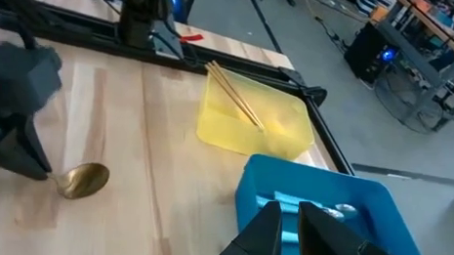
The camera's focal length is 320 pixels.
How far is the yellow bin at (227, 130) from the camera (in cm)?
51.6
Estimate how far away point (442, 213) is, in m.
2.373
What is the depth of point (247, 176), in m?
0.413
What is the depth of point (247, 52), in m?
0.768
